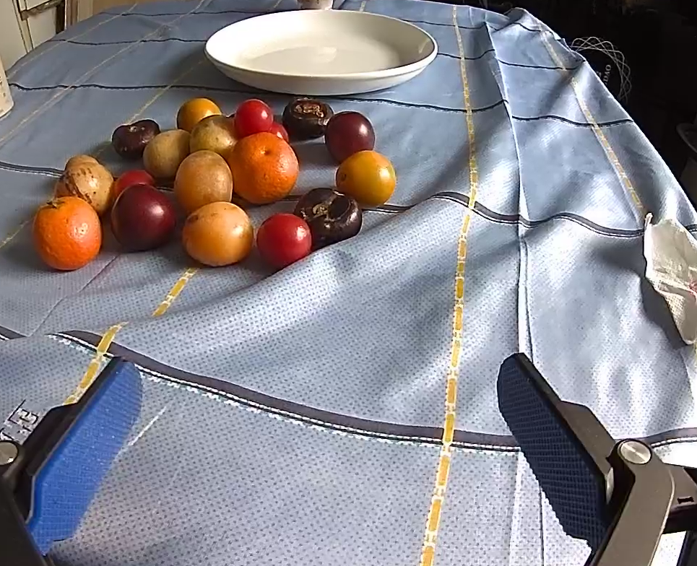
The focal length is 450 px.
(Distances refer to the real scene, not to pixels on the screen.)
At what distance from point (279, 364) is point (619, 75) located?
1.550 m

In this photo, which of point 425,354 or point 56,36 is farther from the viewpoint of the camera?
point 56,36

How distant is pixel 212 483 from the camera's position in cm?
15.3

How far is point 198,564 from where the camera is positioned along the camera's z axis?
0.128 metres

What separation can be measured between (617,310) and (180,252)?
0.871 feet

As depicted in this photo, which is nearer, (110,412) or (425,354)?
(110,412)

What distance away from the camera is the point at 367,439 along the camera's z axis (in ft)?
0.586

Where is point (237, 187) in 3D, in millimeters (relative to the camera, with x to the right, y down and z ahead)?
(-71, -60, 272)

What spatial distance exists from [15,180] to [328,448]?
34.6 cm

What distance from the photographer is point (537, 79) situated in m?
0.465

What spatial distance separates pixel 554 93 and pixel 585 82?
6.0 centimetres

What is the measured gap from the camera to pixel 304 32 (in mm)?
512

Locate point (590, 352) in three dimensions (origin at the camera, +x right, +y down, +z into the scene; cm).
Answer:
(13.1, 4.1, 21.5)

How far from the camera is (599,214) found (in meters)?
0.293

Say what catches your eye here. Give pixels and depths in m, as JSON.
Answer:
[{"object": "crumpled white tissue", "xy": [687, 281], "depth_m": 0.230}, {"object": "dark red plum", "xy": [142, 216], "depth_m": 0.236}]

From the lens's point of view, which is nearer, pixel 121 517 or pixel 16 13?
pixel 121 517

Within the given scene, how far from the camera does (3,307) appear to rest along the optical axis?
19.9cm

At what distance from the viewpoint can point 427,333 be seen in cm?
22.1
